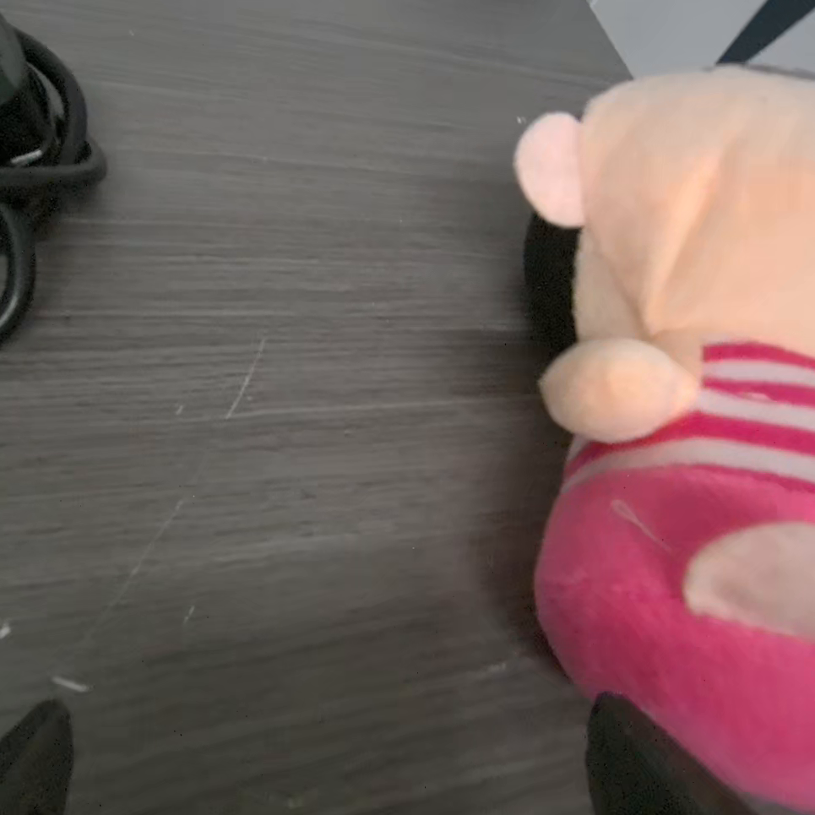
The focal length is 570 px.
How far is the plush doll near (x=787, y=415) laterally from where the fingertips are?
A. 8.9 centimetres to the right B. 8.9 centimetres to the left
A
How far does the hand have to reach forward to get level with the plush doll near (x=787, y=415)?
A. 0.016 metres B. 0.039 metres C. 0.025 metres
B
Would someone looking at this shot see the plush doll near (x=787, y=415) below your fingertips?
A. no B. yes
A
